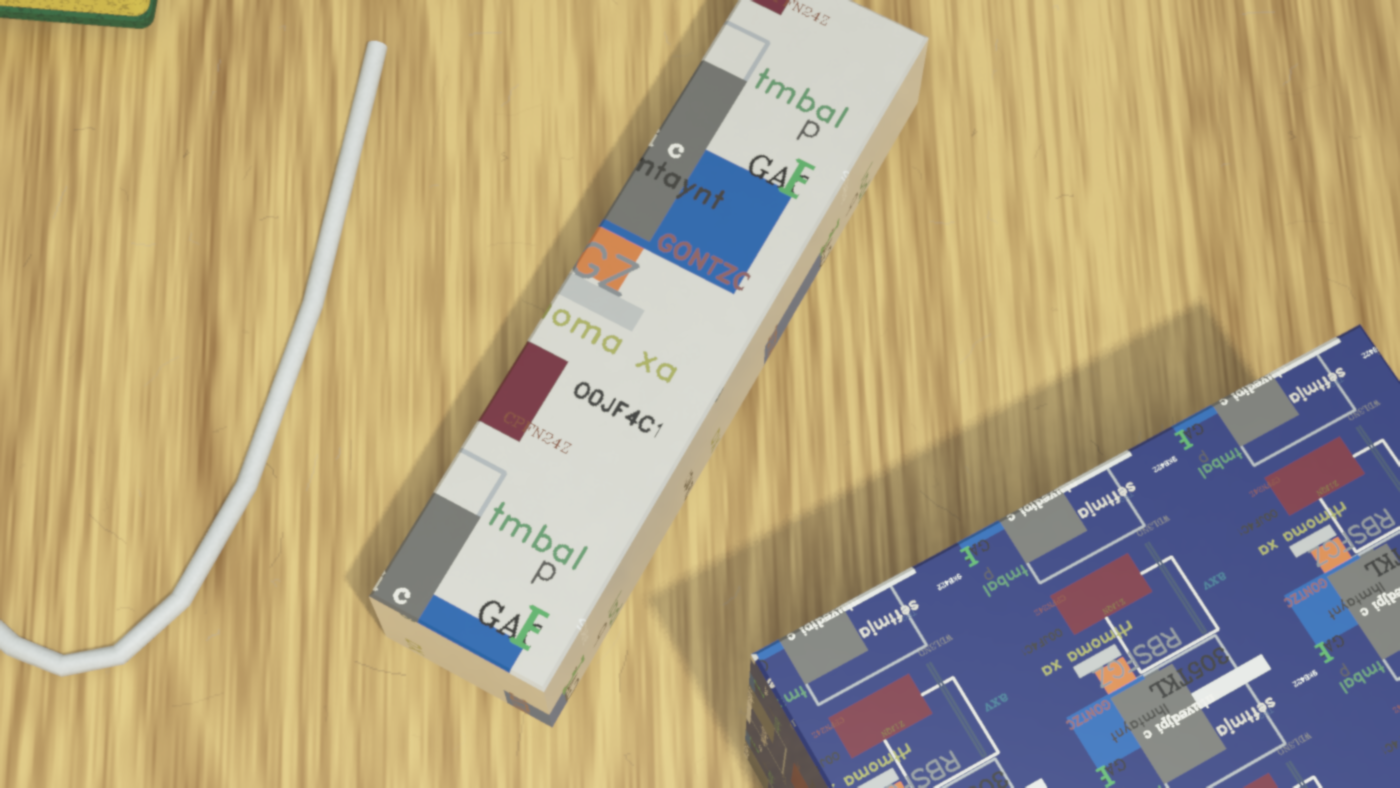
depth reading for the box seen at (649, 349) (centimeters) = 59.6
measured depth of the point at (1055, 733) (centimeters) = 50.8
the point at (115, 13) vs the point at (882, 665) nearer = point at (882, 665)
estimated depth of the point at (808, 520) (centimeters) = 61.9
3D dist the box seen at (649, 349) to the point at (115, 13) (centimeters) = 17.3
distance from camera to the point at (461, 602) (centimeters) = 57.5
